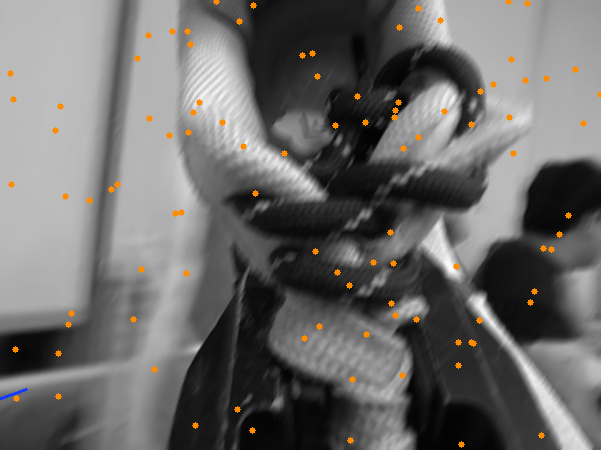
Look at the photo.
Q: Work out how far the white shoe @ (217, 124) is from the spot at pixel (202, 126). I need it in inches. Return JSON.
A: {"result_in": 0.1}
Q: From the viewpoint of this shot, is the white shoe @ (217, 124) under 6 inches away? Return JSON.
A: {"result": true}
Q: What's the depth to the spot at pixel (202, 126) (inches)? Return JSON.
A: {"result_in": 2.5}
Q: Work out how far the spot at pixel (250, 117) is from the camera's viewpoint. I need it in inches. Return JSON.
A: {"result_in": 2.7}
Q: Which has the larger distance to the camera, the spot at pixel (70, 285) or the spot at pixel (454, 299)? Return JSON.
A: {"result": "spot at pixel (70, 285)"}
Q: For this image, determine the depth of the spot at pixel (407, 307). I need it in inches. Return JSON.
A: {"result_in": 2.5}
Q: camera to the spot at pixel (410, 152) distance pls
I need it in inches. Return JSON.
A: {"result_in": 2.5}
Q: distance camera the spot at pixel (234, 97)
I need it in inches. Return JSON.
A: {"result_in": 2.8}
